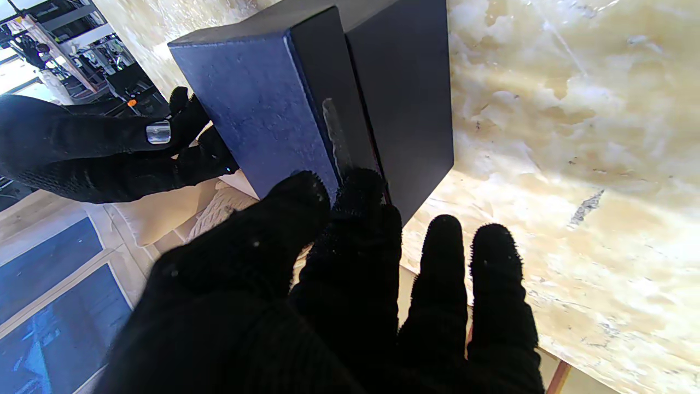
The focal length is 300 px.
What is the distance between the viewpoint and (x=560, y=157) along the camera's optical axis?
0.561 feet

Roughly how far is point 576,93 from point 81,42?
337.8cm

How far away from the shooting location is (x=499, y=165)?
204 mm

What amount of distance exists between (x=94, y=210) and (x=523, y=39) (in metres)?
0.852

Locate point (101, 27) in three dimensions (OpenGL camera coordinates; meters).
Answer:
(-1.998, 1.415, -2.389)

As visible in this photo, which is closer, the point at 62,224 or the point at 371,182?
the point at 371,182

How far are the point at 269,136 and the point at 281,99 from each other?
0.038m

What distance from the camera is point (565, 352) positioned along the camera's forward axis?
30.1cm

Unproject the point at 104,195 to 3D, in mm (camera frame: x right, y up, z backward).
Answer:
(-172, 5, -209)

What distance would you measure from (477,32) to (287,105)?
0.357ft

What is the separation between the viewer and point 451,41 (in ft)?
0.552

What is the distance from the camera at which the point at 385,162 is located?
0.525 feet

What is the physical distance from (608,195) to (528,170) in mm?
43

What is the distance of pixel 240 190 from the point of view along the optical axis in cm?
65.7

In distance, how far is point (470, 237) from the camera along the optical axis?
0.920 ft

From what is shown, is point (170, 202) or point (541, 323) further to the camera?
point (170, 202)

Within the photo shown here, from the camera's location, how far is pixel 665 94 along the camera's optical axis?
122 mm

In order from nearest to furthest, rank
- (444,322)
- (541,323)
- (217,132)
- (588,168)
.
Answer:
(444,322) < (588,168) < (217,132) < (541,323)

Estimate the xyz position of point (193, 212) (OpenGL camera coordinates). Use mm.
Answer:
(-313, -21, -607)

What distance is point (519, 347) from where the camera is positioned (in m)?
0.107

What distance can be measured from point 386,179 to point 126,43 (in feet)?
2.536

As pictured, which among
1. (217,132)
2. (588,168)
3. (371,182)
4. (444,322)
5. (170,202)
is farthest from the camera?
(170,202)
